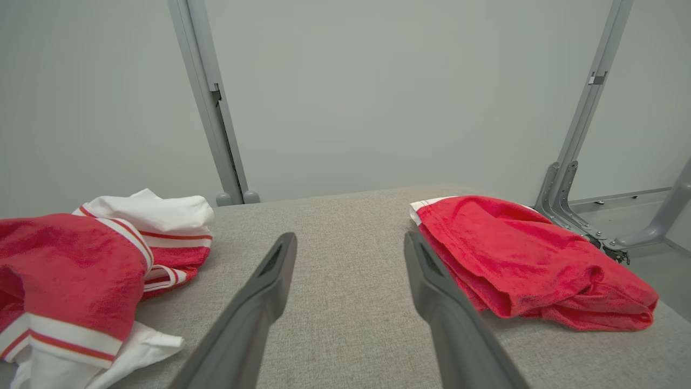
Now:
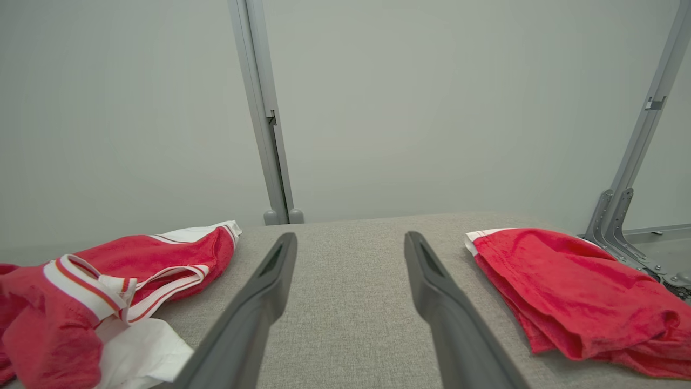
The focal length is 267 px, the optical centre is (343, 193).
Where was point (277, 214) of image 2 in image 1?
[231, 196]
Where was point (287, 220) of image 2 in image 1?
[241, 201]
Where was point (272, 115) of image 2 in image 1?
[216, 89]
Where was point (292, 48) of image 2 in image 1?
[236, 16]
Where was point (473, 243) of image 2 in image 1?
[417, 213]
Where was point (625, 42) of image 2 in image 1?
[571, 17]
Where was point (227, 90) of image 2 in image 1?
[165, 62]
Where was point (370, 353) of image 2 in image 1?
[305, 327]
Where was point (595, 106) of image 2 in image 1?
[543, 82]
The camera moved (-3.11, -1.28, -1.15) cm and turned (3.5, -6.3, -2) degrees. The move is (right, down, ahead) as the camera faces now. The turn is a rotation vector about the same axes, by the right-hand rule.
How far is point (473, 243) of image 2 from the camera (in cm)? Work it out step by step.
In image 1: (417, 213)
Lens distortion: small
With the camera's turn undone = (417, 213) rotated by (-3.5, 6.3, 2) degrees = (449, 234)
Disparity in x = 449 - 473 = -24 px
Pixels from centre = 449 - 343 = 106 px
Depth = (focal length × move right - pixels from centre × move ahead) / disparity = (267 × (-3.11) - 106 × (-1.15)) / (-24) = (-830.37 - (-121.9)) / (-24) = -708.47 / (-24) = 29.5 cm
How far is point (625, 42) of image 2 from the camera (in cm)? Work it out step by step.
In image 1: (571, 17)
Lens distortion: too large to triangulate
Depth ≈ 57.6 cm
